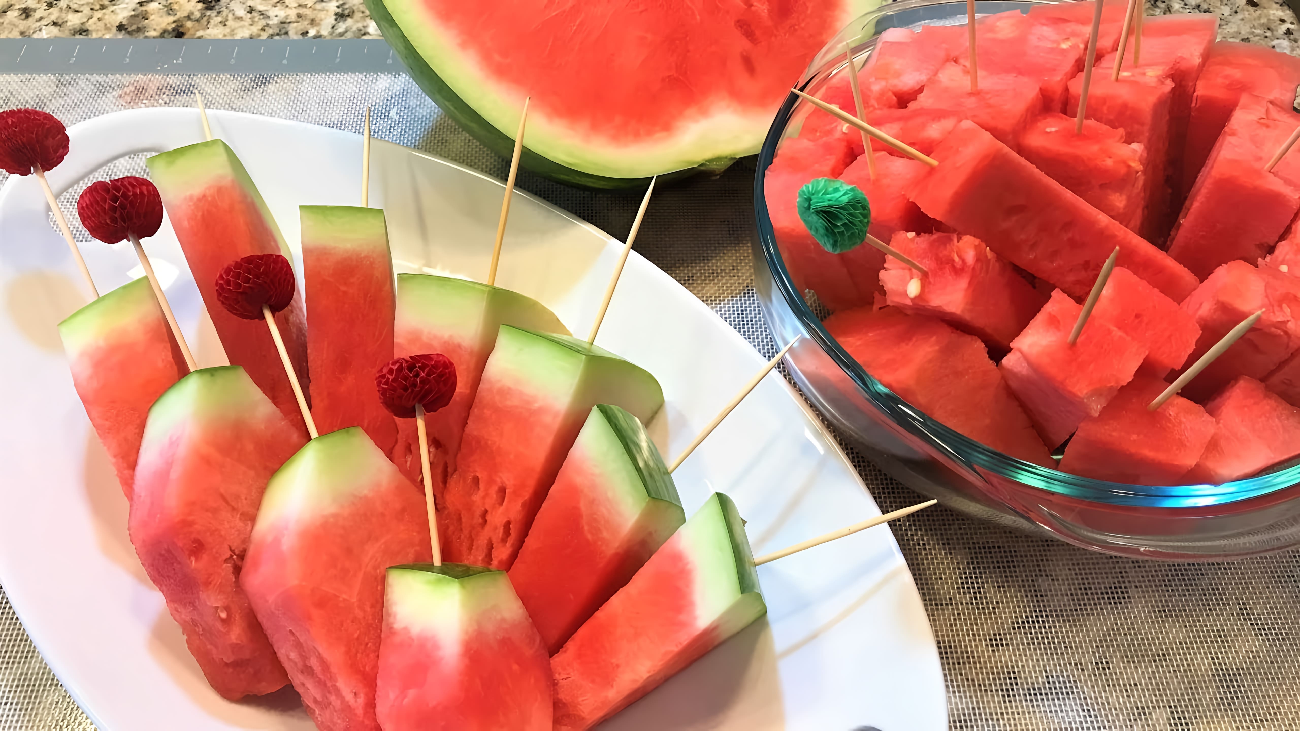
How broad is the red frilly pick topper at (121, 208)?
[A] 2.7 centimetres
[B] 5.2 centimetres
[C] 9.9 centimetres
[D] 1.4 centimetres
[A] 2.7 centimetres
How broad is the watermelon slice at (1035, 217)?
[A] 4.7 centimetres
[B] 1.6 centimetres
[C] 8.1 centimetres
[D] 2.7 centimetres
[D] 2.7 centimetres
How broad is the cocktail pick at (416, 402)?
1.8 centimetres.
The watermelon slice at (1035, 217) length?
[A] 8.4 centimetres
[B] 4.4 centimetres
[A] 8.4 centimetres
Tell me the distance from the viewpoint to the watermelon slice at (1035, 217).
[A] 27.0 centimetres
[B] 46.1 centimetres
[A] 27.0 centimetres
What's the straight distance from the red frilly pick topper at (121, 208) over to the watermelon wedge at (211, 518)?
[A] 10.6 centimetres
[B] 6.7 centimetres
[A] 10.6 centimetres
